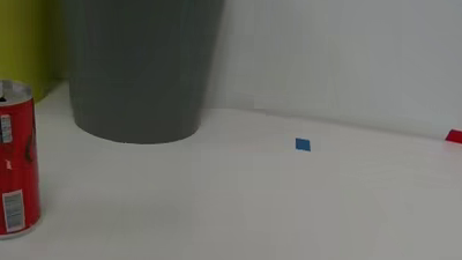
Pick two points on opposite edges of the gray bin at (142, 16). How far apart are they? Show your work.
True size: about 16.0 cm
Edges: (63, 15), (214, 41)
Apparent size = sqrt((214 - 63)^2 + (41 - 15)^2) = 153 px
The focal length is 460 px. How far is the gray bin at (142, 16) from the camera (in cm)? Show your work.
Distance from the camera = focal length * true size / apparent size = 460 * 16.0 / 153 = 48.1 cm
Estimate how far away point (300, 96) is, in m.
0.666
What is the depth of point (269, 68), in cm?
64.9
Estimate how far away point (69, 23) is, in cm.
46.3
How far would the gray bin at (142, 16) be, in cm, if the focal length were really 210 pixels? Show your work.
Distance from the camera = focal length * true size / apparent size = 210 * 16.0 / 153 = 22.0 cm
